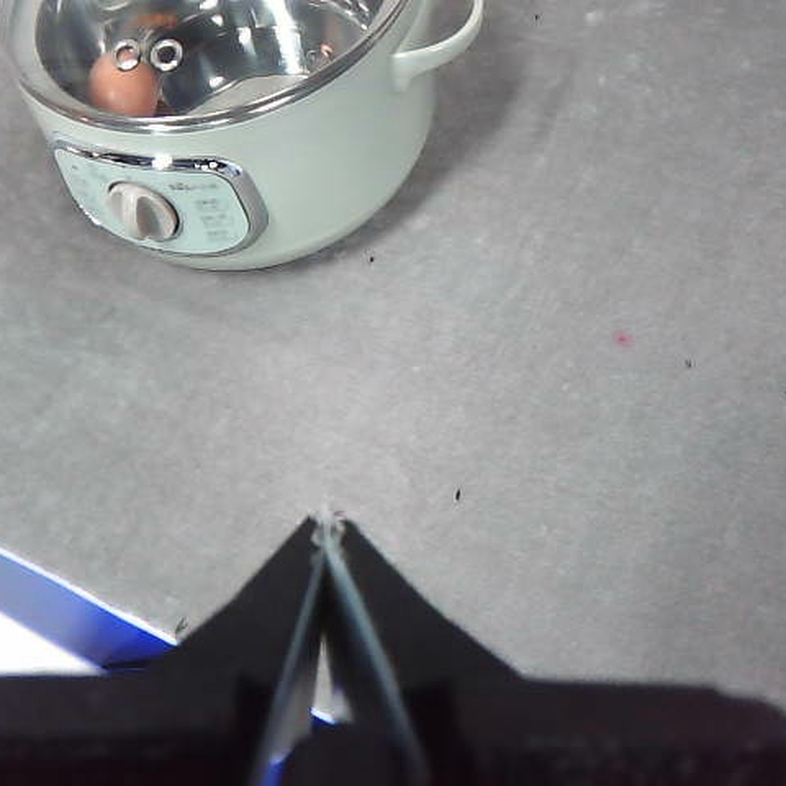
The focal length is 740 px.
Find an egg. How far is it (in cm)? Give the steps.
Position in the image: (118, 90)
Edge pixels: (88, 76), (157, 96)
Span in the image = √((157 − 88)² + (96 − 76)²) = 72 px
Real span ≈ 4.4 cm
Distance from the camera = focal length × real span / span in the image = 740 × 4.4 / 72 = 45.2 cm
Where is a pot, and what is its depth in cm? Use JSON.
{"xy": [279, 115], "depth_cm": 35.7}
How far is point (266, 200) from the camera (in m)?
0.397
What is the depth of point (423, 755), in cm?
6.8
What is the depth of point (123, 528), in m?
0.410
